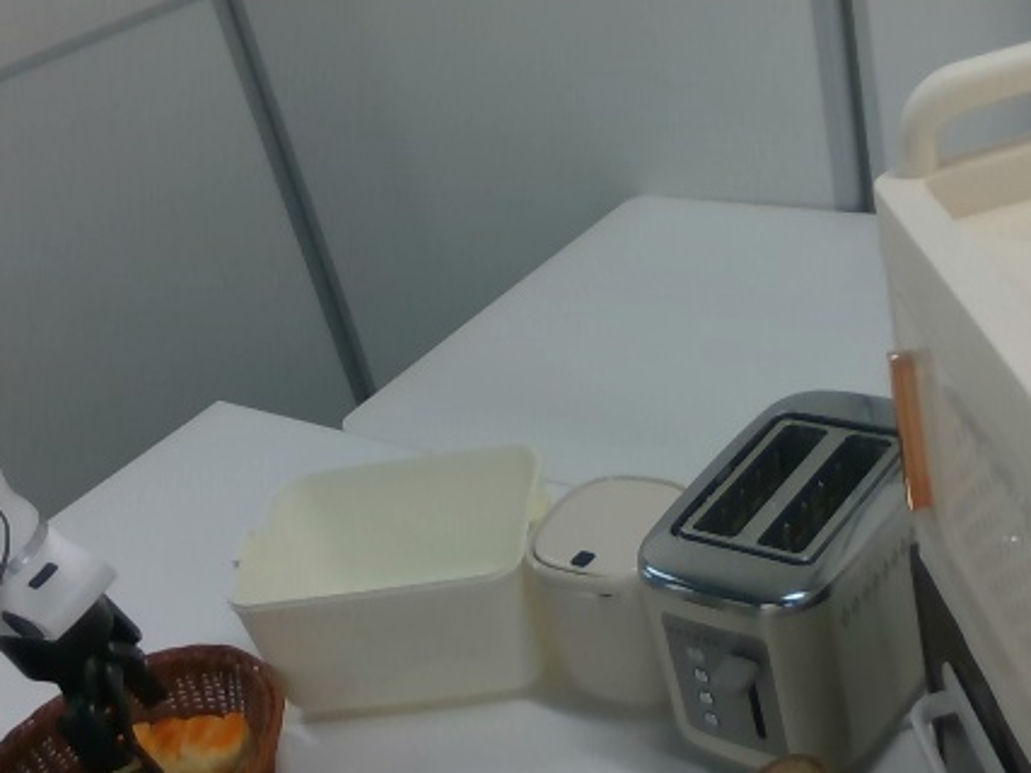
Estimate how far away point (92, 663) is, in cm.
108.2
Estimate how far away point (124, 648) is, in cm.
112.9
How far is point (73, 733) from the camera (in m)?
1.042
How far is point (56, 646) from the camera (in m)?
1.037
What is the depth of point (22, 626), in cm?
98.6
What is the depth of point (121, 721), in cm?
107.7
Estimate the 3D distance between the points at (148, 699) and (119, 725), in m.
0.104
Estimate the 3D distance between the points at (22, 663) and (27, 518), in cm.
11.0
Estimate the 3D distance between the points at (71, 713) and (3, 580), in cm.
11.2
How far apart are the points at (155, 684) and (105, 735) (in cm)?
12.8
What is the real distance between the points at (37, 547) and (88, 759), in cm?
16.2
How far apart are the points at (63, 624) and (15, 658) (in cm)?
8.6
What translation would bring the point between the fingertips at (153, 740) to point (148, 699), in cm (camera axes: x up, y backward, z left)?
2.7, -3.2, 1.3
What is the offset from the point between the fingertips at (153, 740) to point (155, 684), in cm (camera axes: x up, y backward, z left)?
4.0, -2.5, 0.6
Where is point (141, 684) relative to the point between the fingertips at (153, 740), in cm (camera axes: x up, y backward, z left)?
4.0, -2.3, 1.6
